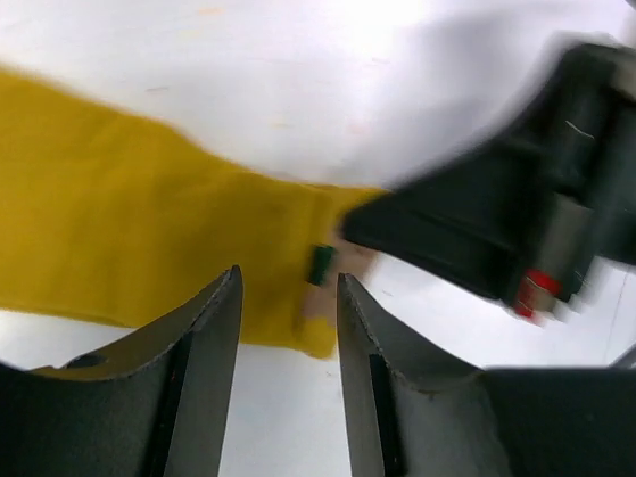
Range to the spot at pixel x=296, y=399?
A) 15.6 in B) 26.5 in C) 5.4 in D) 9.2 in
D) 9.2 in
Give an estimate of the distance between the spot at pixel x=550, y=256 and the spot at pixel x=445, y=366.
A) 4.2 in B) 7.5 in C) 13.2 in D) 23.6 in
A) 4.2 in
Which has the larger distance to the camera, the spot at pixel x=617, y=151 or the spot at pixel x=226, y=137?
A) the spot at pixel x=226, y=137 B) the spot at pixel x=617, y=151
A) the spot at pixel x=226, y=137
